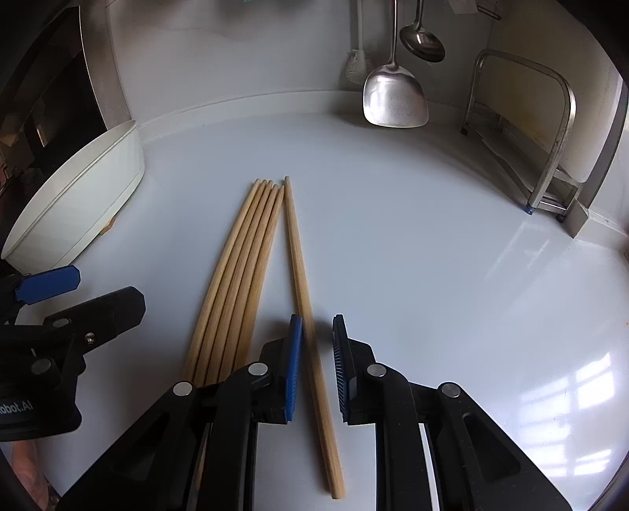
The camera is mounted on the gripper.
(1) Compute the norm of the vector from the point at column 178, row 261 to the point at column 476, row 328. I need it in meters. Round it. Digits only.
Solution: 0.21
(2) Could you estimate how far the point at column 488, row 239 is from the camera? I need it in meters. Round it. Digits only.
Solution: 0.17
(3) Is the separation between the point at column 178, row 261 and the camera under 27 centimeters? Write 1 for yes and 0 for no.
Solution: 1
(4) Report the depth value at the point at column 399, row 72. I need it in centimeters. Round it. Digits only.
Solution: 23
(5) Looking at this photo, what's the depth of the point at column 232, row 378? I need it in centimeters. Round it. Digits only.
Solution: 7
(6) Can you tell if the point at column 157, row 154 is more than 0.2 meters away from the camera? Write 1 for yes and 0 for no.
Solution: 1
